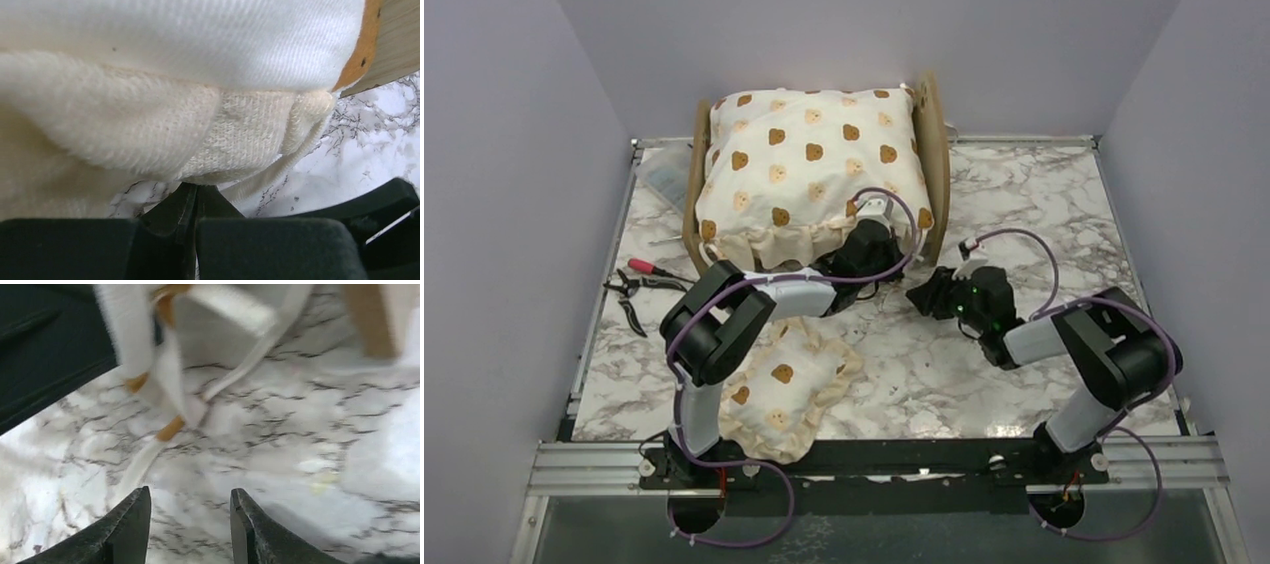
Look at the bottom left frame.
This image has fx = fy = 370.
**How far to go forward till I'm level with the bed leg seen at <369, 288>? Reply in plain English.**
Around 1.7 centimetres forward.

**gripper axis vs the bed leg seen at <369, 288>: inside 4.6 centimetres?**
no

